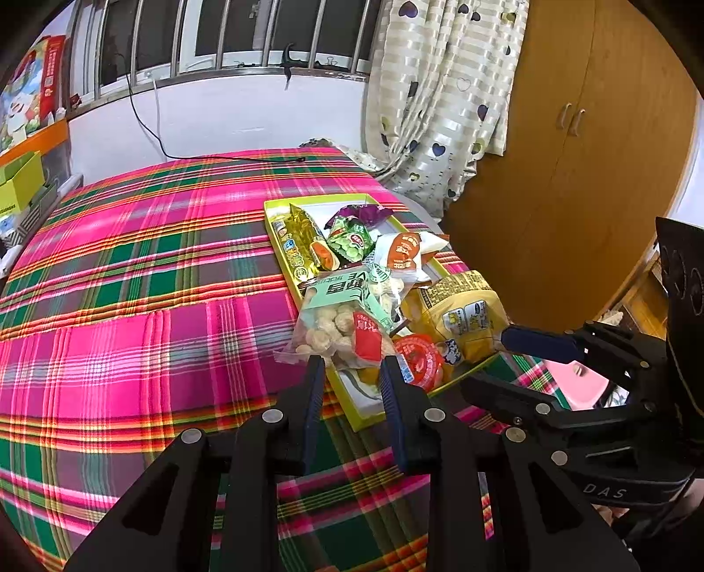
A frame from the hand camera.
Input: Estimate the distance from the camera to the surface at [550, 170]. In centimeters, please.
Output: Roughly 62.8 cm
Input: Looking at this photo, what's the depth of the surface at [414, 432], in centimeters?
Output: Roughly 7.3 cm
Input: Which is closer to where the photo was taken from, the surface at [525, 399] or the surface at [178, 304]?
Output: The surface at [525, 399]
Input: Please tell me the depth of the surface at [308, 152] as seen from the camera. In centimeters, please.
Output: Roughly 58.9 cm
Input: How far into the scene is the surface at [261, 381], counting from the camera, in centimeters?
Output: Roughly 19.5 cm
